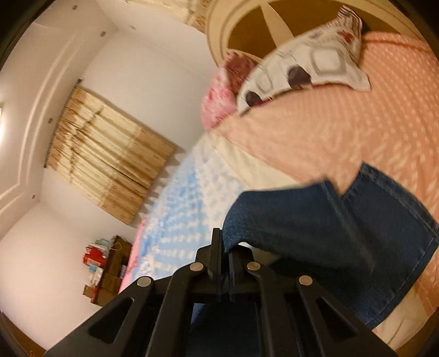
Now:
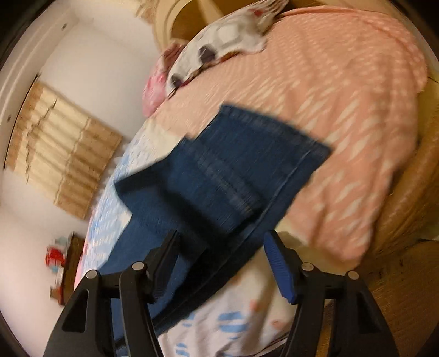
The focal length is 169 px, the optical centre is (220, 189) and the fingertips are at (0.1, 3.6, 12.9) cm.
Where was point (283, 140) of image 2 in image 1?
[420, 222]
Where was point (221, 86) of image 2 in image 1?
[343, 131]
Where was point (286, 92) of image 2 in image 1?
[418, 167]
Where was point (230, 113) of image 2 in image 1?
[374, 179]
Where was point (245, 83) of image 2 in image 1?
[376, 138]
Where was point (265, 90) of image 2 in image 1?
[400, 158]
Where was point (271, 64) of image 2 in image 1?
[393, 119]
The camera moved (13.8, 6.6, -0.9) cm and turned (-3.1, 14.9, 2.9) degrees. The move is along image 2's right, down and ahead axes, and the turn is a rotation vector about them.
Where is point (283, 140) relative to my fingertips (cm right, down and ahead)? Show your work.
Same point in image 1: (420, 222)
Lens distortion: too large to triangulate
Depth by eye ≈ 13.9 cm
Right of the camera ≈ 5.6 cm
Down from the camera ≈ -4.3 cm
Offset = (right, down, depth) − fingertips = (5.6, -4.3, 13.9) − (0.1, 3.6, 12.9) = (5.5, -7.9, 1.0) cm
Between the fingers? no
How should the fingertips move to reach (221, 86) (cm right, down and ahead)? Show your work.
Same point in image 1: (343, 131)
Lens distortion: too large to triangulate
Depth by eye ≈ 27.0 cm
Right of the camera ≈ 0.1 cm
Down from the camera ≈ -19.0 cm
Offset = (right, down, depth) − fingertips = (0.1, -19.0, 27.0) − (0.1, 3.6, 12.9) = (0.0, -22.6, 14.1) cm
Between the fingers? no
